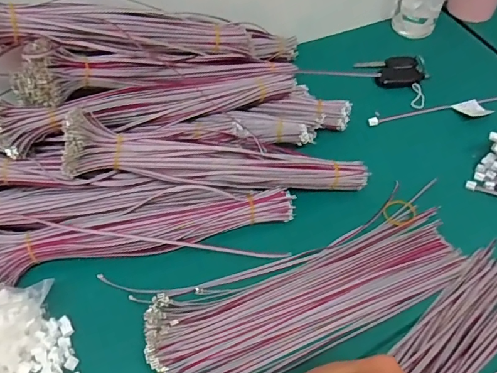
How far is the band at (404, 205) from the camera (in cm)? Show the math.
Endpoints: (381, 212), (416, 212)
True size ≈ 3.6 cm
Size in pixels = 416 − 381 = 35 px
Focal length ≈ 450 px
Distance = focal length × true size ÷ size in pixels = 450 × 3.6 ÷ 35 = 46.3 cm
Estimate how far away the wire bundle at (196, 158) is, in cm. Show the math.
Endpoints: (64, 145), (366, 166)
True size ≈ 29.2 cm
Size in pixels = √((366 − 64)² + (166 − 145)²) = 303 px
Distance = focal length × true size ÷ size in pixels = 450 × 29.2 ÷ 303 = 43.4 cm
